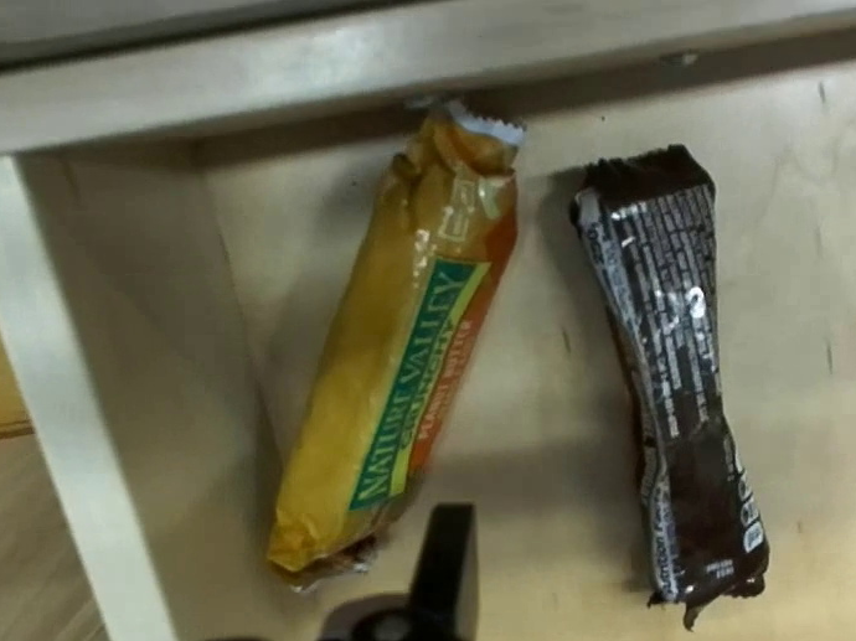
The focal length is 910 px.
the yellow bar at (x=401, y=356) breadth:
1.4 inches
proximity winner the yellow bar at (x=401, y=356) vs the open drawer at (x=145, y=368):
the open drawer
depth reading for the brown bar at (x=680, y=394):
7.9 inches
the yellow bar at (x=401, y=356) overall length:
4.9 inches
